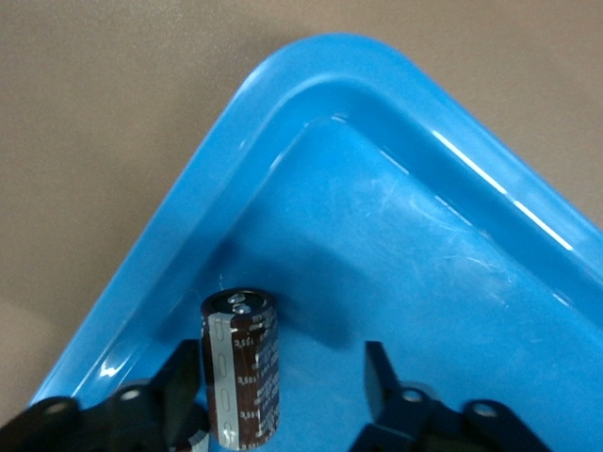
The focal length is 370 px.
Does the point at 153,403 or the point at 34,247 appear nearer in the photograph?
the point at 153,403

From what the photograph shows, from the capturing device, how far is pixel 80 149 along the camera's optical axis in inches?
5.75

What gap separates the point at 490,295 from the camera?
16.2 centimetres

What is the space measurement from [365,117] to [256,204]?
5.4 cm

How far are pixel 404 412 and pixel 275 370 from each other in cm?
5.6

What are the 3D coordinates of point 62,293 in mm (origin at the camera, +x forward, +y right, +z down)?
(163, -109, 29)

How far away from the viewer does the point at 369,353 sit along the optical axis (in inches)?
5.60

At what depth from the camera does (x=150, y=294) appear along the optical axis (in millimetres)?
131

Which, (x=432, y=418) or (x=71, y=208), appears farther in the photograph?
(x=71, y=208)

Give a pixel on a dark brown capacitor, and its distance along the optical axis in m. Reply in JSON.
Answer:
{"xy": [242, 367], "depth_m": 0.128}

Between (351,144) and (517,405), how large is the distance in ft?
0.500

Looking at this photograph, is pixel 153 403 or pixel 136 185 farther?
pixel 136 185

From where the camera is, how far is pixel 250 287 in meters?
0.156

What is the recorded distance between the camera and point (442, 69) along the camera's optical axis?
13.9cm

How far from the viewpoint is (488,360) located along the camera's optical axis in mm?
171

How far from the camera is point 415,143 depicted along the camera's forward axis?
5.00 inches

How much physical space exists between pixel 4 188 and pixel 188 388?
0.112 meters

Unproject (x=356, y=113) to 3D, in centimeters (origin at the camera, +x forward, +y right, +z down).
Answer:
(12.9, 1.8, -4.1)
